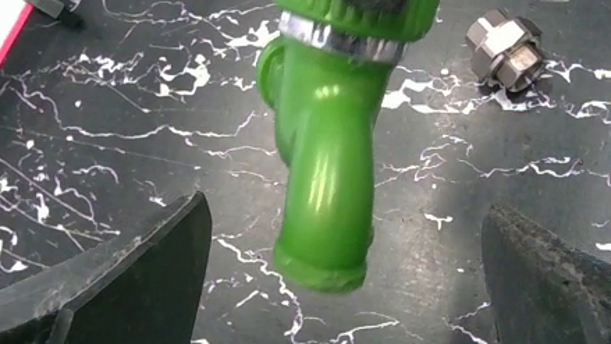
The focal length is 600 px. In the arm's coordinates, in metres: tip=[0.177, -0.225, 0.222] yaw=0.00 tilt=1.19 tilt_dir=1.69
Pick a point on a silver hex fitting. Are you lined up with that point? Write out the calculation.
Silver hex fitting: pixel (503, 38)
Going straight down, the gripper lands at: (341, 213)
Error right in the picture: about 0.042 m
Error up in the picture: about 0.122 m
Picture right, in the arm's axes = (cos(yaw), sin(yaw)) = (cos(0.00), sin(0.00)) = (1.000, 0.000)
Picture up, in the arm's axes = (-sin(yaw), cos(yaw)) = (0.000, 1.000)
Move = error right * picture right + error up * picture up = 0.042 * (1.000, 0.000) + 0.122 * (0.000, 1.000) = (0.042, 0.122) m
Target = tip + move = (0.177, -0.225) + (0.042, 0.122) = (0.219, -0.103) m
Length of the move = sqrt(0.042^2 + 0.122^2) = 0.129 m
Lined up (within 0.02 m)? 0.129 >= 0.02, so no
